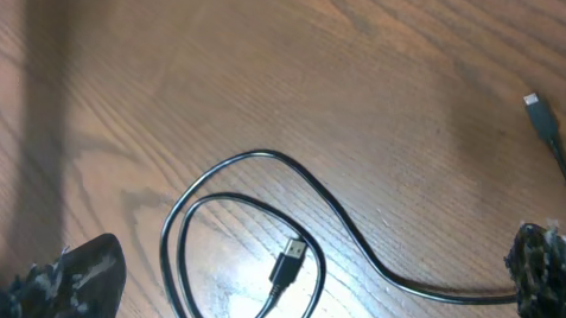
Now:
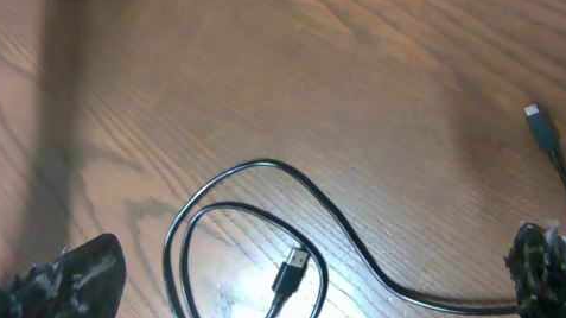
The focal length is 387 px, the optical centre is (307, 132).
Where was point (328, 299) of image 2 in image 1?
[325, 289]
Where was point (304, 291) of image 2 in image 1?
[301, 281]
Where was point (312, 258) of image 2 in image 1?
[310, 248]
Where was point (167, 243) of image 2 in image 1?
[164, 235]
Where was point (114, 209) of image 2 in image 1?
[110, 200]
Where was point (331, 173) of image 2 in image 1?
[329, 163]
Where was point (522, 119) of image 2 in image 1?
[521, 108]
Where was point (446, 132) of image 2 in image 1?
[445, 121]
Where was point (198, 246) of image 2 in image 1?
[195, 236]
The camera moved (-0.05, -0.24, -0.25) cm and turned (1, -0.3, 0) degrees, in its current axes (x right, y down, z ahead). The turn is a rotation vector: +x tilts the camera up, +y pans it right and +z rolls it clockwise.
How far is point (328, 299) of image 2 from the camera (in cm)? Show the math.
In image 1: (325, 289)
Lens distortion: small
Corrected for the turn = (325, 289) rotated by (-1, 0.3, 0) degrees = (327, 297)
Shift in y = 297 - 299 = -2 px, too small to triangulate
Estimated depth ≈ 26.1 cm
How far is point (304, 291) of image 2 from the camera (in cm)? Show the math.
In image 1: (301, 281)
Lens distortion: small
Corrected for the turn = (301, 281) rotated by (-1, 0.3, 0) degrees = (303, 289)
Shift in y = 289 - 291 = -2 px, too small to triangulate
Estimated depth ≈ 26.8 cm
